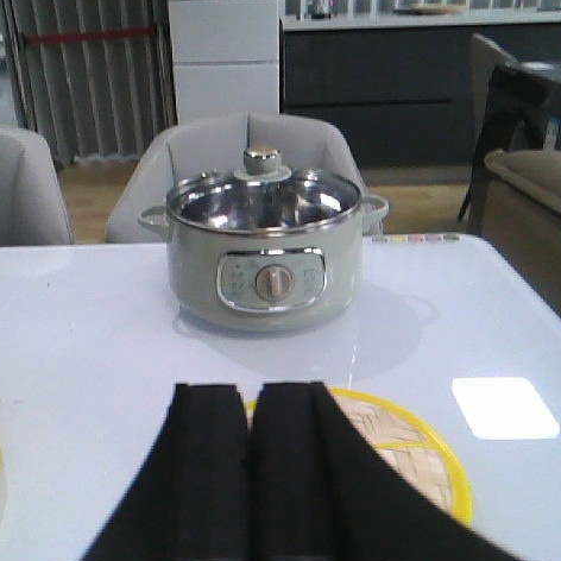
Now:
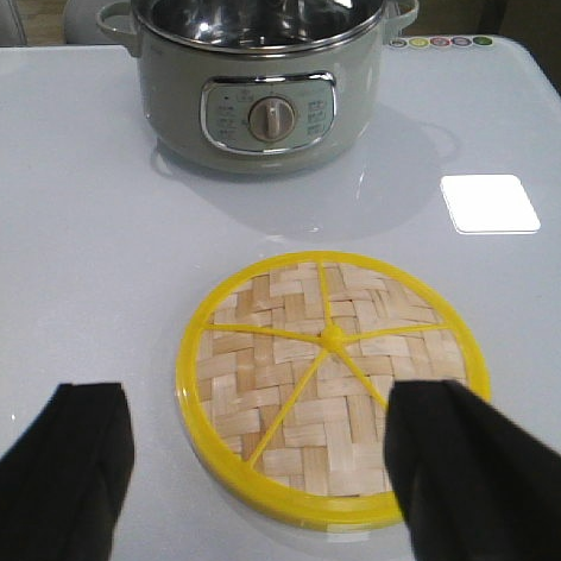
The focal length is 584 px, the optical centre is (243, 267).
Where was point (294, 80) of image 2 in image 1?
[291, 253]
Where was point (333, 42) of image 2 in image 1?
[320, 225]
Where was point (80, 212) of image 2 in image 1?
[111, 363]
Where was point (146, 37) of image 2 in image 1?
[176, 226]
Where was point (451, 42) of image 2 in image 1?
[424, 238]
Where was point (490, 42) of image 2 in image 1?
[458, 238]
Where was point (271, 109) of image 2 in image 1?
[273, 275]
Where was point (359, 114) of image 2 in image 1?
[347, 283]
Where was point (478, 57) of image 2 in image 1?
[448, 249]
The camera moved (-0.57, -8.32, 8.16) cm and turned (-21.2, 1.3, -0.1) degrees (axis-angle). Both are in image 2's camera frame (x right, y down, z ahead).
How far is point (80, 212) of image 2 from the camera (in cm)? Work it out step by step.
Match in image 1: (111, 363)
Lens distortion: small
Without the rotation = (111, 363) rotated by (21.2, -1.3, 0.1) degrees = (96, 144)
Shift in y = 144 − 212 = -68 px
Pixels from centre = 144 − 267 = -123 px
Depth = (focal length × move down − pixels from centre × move ahead) ÷ shift = (584 × (-8.32) − (-123) × 8.16) ÷ (-68) = (-4858.88 − (-1003.68)) ÷ (-68) = -3855.2 ÷ (-68) = 56.7 cm
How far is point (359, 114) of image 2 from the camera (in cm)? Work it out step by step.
Match in image 1: (347, 283)
Lens distortion: small
Without the rotation = (347, 283) rotated by (21.2, -1.3, 0.1) degrees = (339, 59)
Shift in y = 59 − 114 = -55 px
Pixels from centre = 59 − 267 = -208 px
Depth = (focal length × move down − pixels from centre × move ahead) ÷ shift = (584 × (-8.32) − (-208) × 8.16) ÷ (-55) = (-4858.88 − (-1697.28)) ÷ (-55) = -3161.6 ÷ (-55) = 57.5 cm
